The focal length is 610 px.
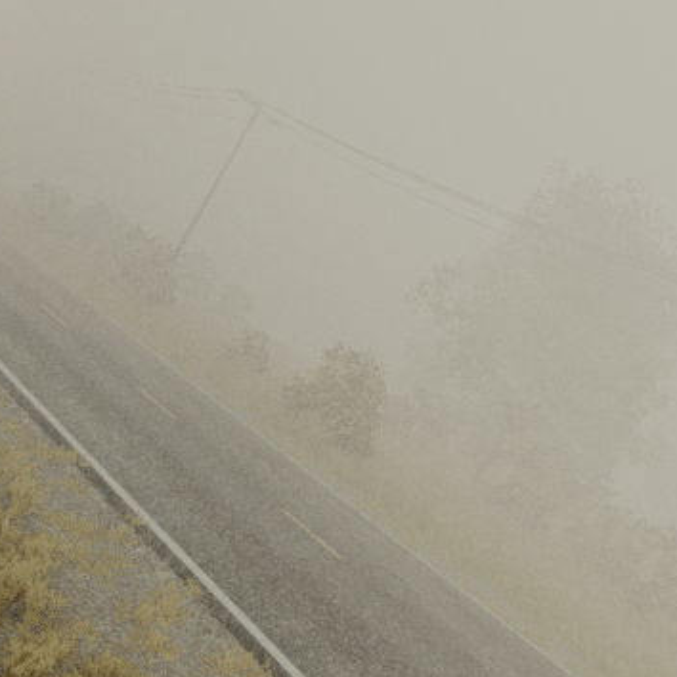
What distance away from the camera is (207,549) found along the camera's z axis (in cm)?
1000

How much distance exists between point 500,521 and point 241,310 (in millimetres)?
28704

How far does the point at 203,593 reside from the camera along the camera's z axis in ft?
29.2

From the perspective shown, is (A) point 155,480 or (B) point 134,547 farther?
(A) point 155,480

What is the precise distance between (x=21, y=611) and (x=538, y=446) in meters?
21.8

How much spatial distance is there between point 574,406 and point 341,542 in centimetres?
1572

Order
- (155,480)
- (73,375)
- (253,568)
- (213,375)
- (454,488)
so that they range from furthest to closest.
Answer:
(454,488), (213,375), (73,375), (155,480), (253,568)

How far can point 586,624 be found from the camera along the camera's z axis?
16586 millimetres

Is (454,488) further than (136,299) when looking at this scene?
No

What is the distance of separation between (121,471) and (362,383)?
12.6 meters

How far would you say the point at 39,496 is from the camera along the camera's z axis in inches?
342

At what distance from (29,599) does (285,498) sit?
25.0 feet

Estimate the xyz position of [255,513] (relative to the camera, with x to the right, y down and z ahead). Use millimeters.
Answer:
(-1596, 3491, 12214)

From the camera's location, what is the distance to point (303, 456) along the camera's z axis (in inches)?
762

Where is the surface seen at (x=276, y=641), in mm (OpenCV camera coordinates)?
(-825, 4200, 8467)

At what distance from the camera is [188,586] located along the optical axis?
8.88 m

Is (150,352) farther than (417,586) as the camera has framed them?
Yes

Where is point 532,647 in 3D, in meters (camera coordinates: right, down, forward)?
(4.24, 6.72, 12.87)

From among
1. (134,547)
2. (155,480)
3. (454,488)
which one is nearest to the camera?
(134,547)

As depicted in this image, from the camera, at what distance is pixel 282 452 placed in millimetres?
18022

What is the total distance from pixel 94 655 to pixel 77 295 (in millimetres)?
20532

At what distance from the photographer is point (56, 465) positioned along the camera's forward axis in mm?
10740
